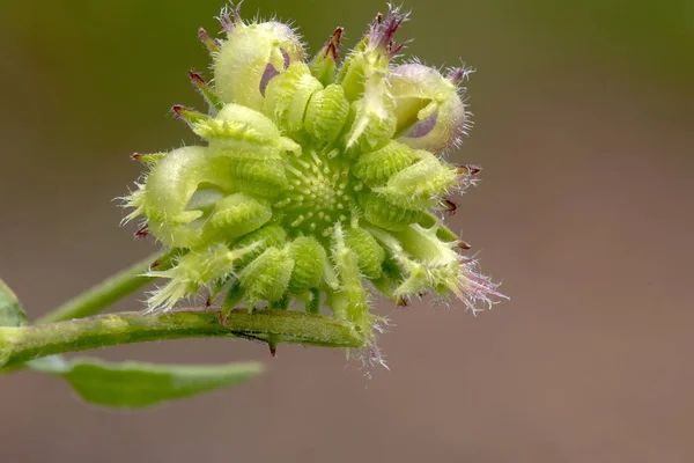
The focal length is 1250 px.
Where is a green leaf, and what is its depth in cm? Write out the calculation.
Location: (144, 379)
Edge pixels: (35, 367), (259, 372)
Size in pixels = √((259 − 35)² + (372 − 367)²) = 224 px
True size ≈ 1.4 cm
Depth = focal length × true size / size in pixels = 1250 × 1.4 / 224 = 7.8 cm
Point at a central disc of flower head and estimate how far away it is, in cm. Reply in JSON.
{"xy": [317, 193], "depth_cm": 6.1}
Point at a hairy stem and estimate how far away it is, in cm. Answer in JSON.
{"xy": [105, 292], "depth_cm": 6.9}
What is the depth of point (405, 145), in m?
0.06
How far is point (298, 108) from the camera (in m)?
0.06
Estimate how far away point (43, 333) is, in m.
0.06
